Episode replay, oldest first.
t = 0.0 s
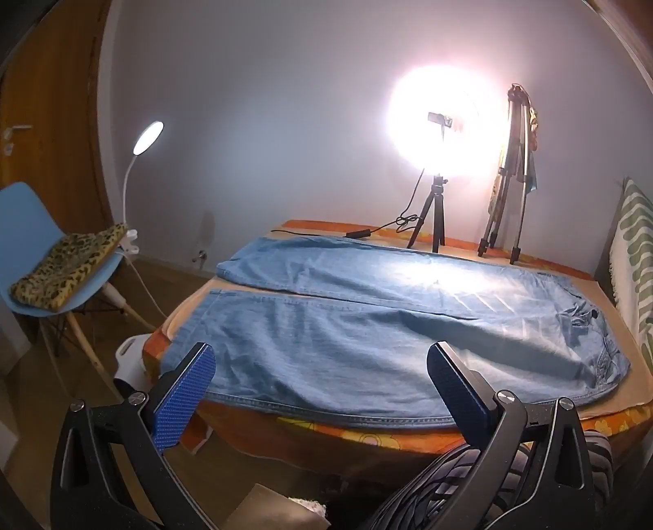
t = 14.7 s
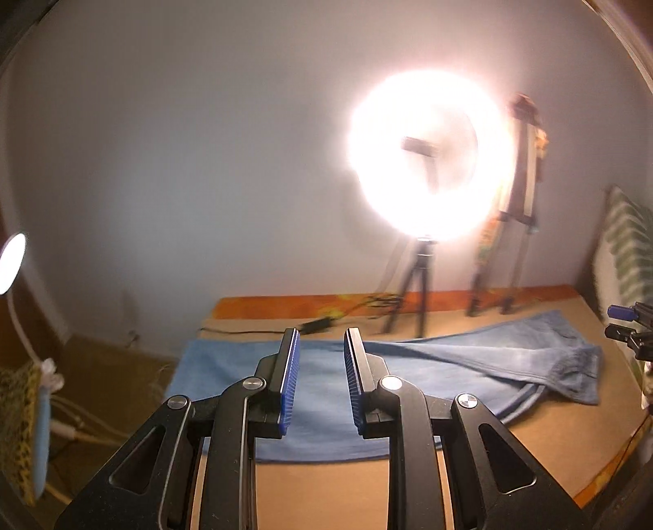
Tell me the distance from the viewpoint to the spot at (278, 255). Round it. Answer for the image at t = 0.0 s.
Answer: ~56 centimetres.
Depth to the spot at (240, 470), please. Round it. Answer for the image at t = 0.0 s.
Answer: ~42 centimetres.
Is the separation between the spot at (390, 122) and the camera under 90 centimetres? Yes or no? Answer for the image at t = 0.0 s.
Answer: Yes.
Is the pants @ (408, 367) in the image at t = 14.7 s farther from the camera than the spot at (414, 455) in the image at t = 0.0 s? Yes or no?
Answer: Yes.
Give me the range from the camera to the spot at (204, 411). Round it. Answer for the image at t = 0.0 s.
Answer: ~28 centimetres.
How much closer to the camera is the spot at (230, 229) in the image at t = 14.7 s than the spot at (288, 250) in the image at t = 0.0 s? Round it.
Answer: 8 centimetres.
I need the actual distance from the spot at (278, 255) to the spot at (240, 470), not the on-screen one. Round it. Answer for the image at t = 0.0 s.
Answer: ~52 centimetres.
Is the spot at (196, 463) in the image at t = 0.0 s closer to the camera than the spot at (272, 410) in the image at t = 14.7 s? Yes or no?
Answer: No.
